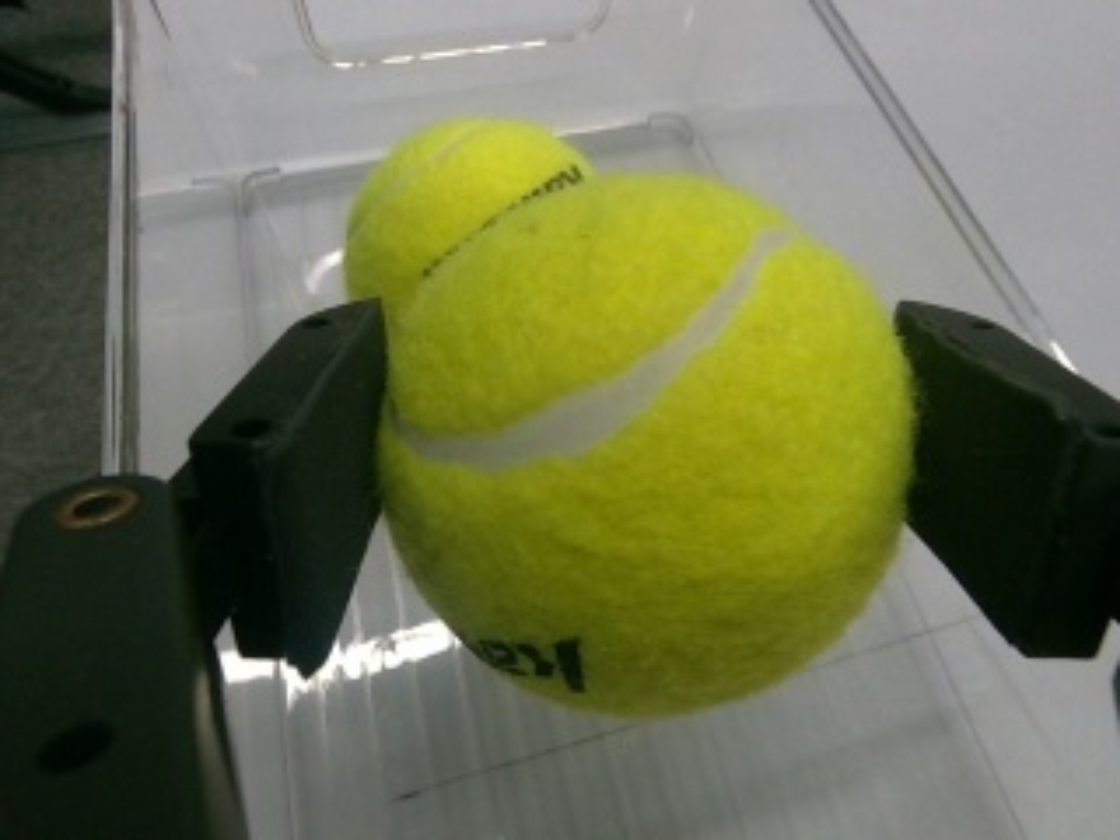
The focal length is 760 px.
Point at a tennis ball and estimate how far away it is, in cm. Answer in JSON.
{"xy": [645, 435], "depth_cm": 6.4}
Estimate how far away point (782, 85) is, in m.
0.28
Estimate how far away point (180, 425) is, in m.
0.19
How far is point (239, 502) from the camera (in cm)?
7.3
